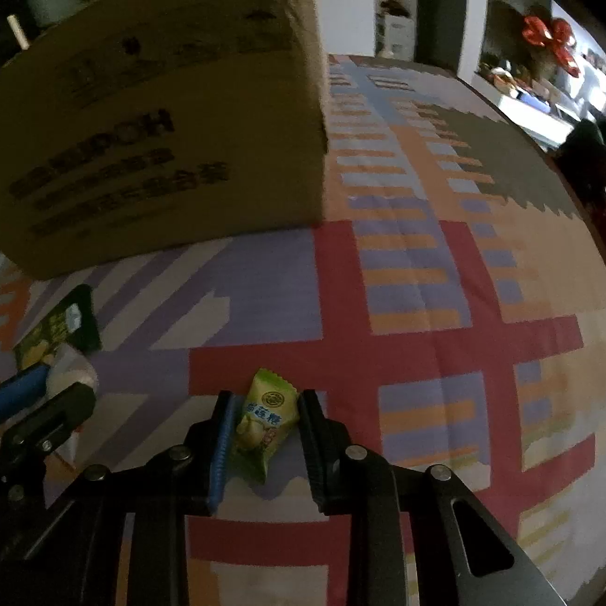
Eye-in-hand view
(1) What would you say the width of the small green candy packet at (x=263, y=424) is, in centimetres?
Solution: The estimated width of the small green candy packet at (x=263, y=424) is 2 cm.
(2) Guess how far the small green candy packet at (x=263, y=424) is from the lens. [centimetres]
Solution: The distance from the camera to the small green candy packet at (x=263, y=424) is 11 cm.
